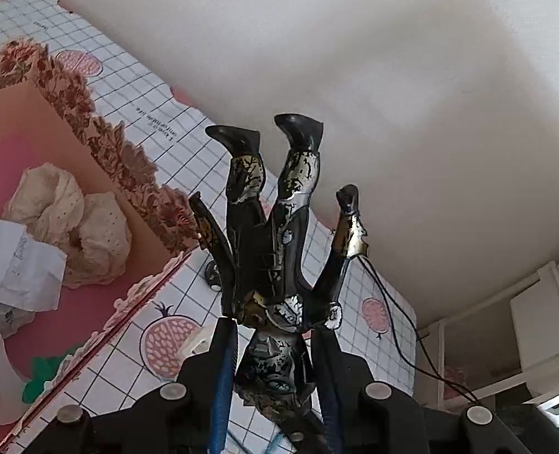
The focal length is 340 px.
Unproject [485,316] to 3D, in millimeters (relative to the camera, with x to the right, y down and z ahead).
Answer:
(437, 184, 607)

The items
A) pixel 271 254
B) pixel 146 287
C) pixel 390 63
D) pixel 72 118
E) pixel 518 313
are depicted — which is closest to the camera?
pixel 271 254

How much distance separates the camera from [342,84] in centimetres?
44.6

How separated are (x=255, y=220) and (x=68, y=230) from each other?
7.58 inches

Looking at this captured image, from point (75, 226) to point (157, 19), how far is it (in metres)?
0.382

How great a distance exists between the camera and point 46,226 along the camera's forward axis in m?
0.209

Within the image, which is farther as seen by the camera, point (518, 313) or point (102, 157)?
point (518, 313)

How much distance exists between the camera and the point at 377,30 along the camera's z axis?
38.6 cm

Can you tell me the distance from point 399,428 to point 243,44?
1.599 ft

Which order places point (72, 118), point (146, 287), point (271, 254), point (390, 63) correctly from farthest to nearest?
1. point (390, 63)
2. point (72, 118)
3. point (146, 287)
4. point (271, 254)

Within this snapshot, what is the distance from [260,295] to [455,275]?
62.4 centimetres

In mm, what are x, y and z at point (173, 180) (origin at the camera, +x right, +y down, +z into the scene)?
(-126, -57, 391)

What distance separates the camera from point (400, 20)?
37.1 centimetres

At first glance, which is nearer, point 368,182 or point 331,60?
point 331,60

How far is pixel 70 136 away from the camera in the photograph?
0.238 m

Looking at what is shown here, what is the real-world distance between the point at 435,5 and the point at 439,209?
33.8 cm

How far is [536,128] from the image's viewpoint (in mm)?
407

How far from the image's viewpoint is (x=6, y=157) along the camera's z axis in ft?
0.804

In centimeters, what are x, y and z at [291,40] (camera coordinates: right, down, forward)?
(1.7, -25.6, 41.6)

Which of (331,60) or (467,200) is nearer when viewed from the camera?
(331,60)

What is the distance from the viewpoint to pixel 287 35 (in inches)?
16.25

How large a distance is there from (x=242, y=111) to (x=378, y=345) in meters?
0.415

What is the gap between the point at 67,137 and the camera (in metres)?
0.239
